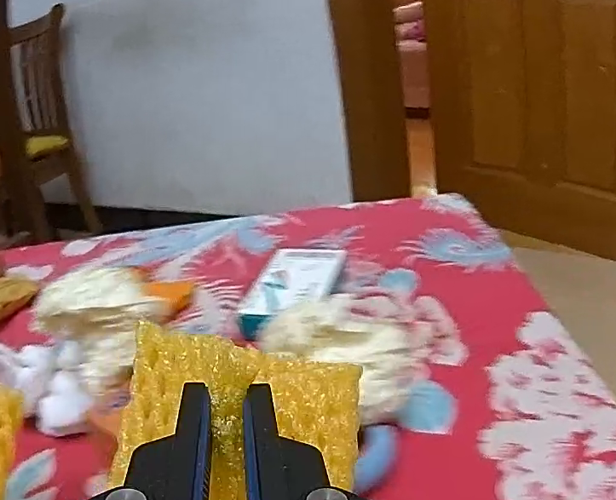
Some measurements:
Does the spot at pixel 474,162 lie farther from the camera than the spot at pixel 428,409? Yes
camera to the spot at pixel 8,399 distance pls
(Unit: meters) 0.16 meters
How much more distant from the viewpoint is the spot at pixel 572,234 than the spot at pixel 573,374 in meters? 1.21 meters
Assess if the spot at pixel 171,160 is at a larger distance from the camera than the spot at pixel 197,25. Yes
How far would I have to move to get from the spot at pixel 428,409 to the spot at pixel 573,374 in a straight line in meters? 0.09 meters
